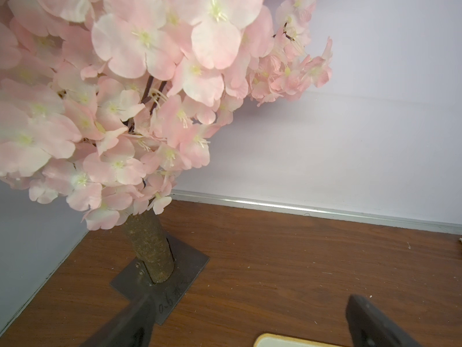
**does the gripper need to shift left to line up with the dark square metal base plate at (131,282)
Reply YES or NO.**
YES.

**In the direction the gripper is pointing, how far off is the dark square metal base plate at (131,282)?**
19.3 centimetres.

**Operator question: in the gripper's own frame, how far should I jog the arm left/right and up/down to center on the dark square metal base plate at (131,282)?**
Left 22.9 centimetres, down 24.3 centimetres.

